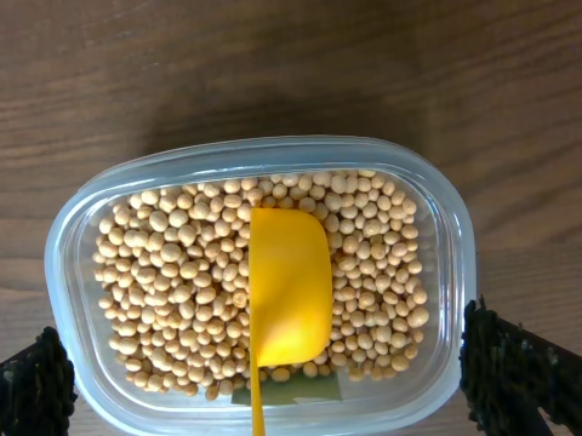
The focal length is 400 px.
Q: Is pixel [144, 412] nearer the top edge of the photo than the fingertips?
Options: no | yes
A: no
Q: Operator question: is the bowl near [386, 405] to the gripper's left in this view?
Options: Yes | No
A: No
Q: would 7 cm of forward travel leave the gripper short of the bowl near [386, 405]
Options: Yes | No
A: No
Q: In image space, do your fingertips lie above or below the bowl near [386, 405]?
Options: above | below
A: above
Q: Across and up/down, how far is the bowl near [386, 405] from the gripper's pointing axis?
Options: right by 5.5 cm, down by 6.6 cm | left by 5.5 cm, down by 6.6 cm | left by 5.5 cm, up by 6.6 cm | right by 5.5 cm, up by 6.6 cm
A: right by 5.5 cm, down by 6.6 cm
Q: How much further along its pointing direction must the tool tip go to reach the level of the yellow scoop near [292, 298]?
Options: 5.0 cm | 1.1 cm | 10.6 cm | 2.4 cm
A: 5.0 cm
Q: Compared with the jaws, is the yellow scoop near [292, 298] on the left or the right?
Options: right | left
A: right
